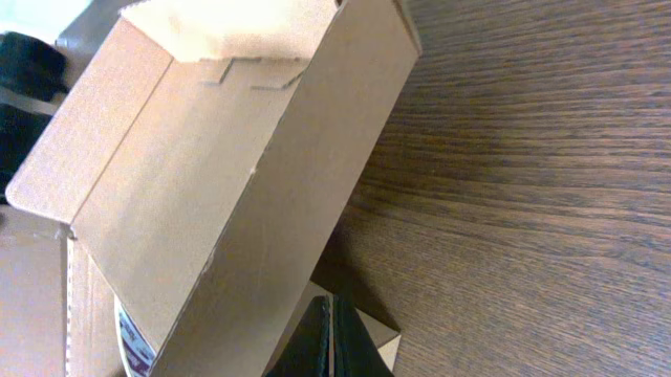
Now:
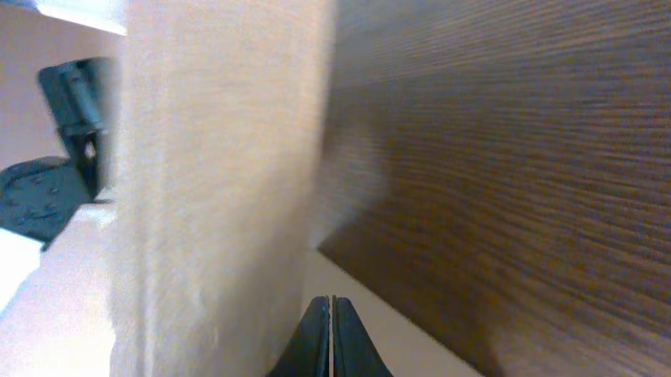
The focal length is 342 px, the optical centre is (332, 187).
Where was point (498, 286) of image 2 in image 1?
[365, 204]
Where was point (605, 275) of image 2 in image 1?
[430, 172]
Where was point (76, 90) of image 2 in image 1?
out of view
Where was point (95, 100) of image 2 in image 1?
out of view
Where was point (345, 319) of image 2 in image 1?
on the gripper
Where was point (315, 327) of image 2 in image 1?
on the gripper
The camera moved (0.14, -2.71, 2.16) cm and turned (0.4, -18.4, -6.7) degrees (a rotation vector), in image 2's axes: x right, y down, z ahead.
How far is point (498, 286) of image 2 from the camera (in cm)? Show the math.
Same point in image 1: (365, 204)
Lens distortion: small
Corrected for the turn = (365, 204) rotated by (-0.4, 18.4, 6.7) degrees = (481, 219)
Parallax in y = 219 - 286 = -67 px
Pixels from centre = 219 - 187 = 32 px
Depth = (focal length * move down - pixels from centre * move ahead) / parallax = (342 * (-2.71) - 32 * 2.16) / (-67) = (-926.82 - 69.12) / (-67) = -995.94 / (-67) = 14.9 cm
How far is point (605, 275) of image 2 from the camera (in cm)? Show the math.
Same point in image 1: (430, 172)
Lens distortion: small
Corrected for the turn = (430, 172) rotated by (-0.4, 18.4, 6.7) degrees = (567, 193)
Parallax in y = 193 - 275 = -82 px
Pixels from centre = 193 - 187 = 6 px
Depth = (focal length * move down - pixels from centre * move ahead) / parallax = (342 * (-2.71) - 6 * 2.16) / (-82) = (-926.82 - 12.96) / (-82) = -939.78 / (-82) = 11.5 cm
